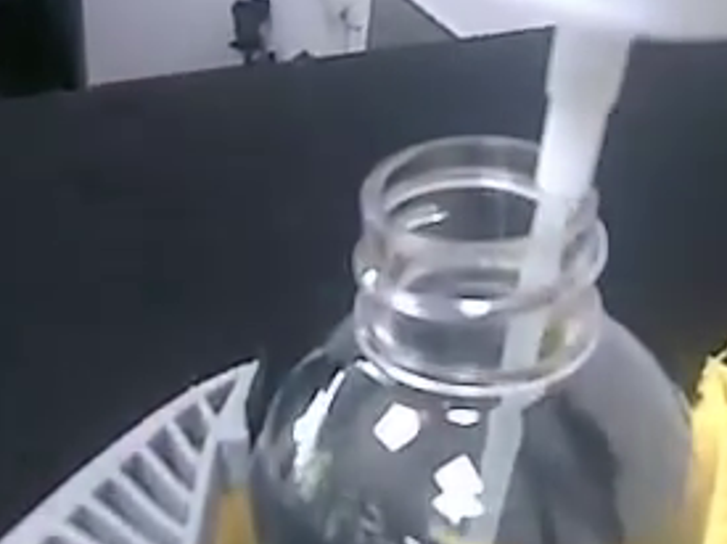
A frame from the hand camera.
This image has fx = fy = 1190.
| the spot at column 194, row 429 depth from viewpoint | 12.3 centimetres. |
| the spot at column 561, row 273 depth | 10.6 centimetres. |
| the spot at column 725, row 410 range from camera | 11.8 centimetres. |
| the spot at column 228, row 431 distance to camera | 12.1 centimetres. |
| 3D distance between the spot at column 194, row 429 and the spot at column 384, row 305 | 2.6 centimetres. |
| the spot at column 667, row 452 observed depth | 11.4 centimetres. |
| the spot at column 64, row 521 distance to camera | 10.7 centimetres. |
